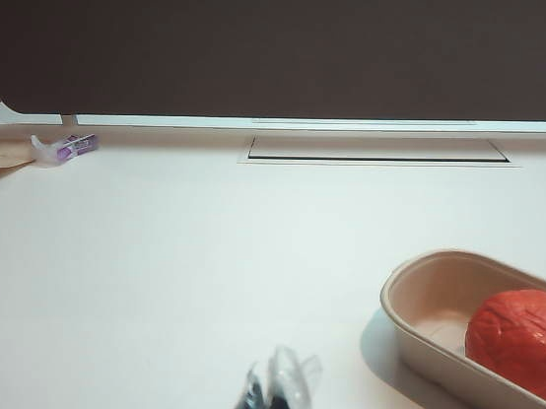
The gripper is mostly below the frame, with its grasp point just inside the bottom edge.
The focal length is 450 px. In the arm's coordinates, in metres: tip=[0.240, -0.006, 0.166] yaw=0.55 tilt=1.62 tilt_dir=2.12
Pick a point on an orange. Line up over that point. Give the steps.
Orange: at (531, 344)
Where the gripper would land: below the picture
Error right in the picture: about 0.126 m
Error up in the picture: about 0.117 m
Picture right, in the arm's axes = (cos(yaw), sin(yaw)) = (cos(0.55), sin(0.55)) = (0.853, 0.523)
Picture up, in the arm's axes = (-sin(yaw), cos(yaw)) = (-0.523, 0.853)
Move = error right * picture right + error up * picture up = 0.126 * (0.853, 0.523) + 0.117 * (-0.523, 0.853) = (0.046, 0.166) m
New position = tip + move = (0.240, -0.006) + (0.046, 0.166) = (0.286, 0.160) m
Distance to move = sqrt(0.046^2 + 0.166^2) = 0.172 m
Lined up before the move (within 0.02 m)? 0.172 >= 0.02, so no
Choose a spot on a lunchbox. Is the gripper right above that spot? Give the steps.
Lunchbox: at (431, 323)
Where the gripper would land: below the picture
Error right in the picture: about 0.100 m
Error up in the picture: about 0.205 m
Picture right, in the arm's axes = (cos(yaw), sin(yaw)) = (cos(0.55), sin(0.55)) = (0.853, 0.523)
Picture up, in the arm's axes = (-sin(yaw), cos(yaw)) = (-0.523, 0.853)
Move = error right * picture right + error up * picture up = 0.100 * (0.853, 0.523) + 0.205 * (-0.523, 0.853) = (-0.022, 0.227) m
New position = tip + move = (0.240, -0.006) + (-0.022, 0.227) = (0.218, 0.221) m
Distance to move = sqrt((-0.022)^2 + 0.227^2) = 0.228 m
Lined up (within 0.02 m)? 0.228 >= 0.02, so no
